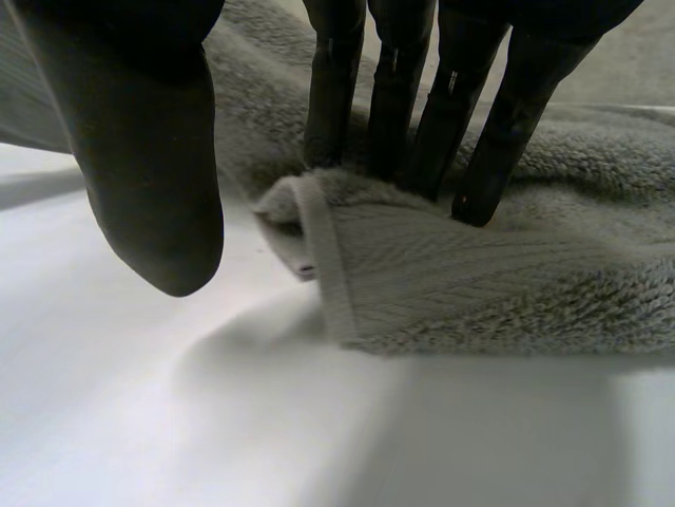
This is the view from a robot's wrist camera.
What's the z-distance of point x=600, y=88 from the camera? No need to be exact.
54 centimeters or so.
